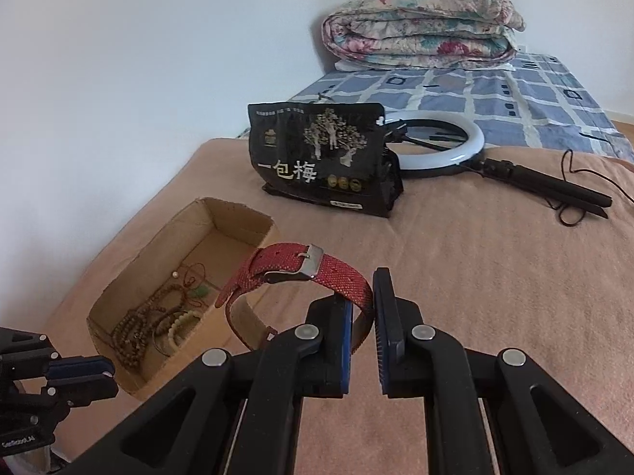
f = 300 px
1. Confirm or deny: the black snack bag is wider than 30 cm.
Nope
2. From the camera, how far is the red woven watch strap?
9.9 cm
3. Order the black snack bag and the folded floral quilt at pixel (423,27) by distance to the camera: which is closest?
The black snack bag
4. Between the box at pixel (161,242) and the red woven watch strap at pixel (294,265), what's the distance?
35.6 cm
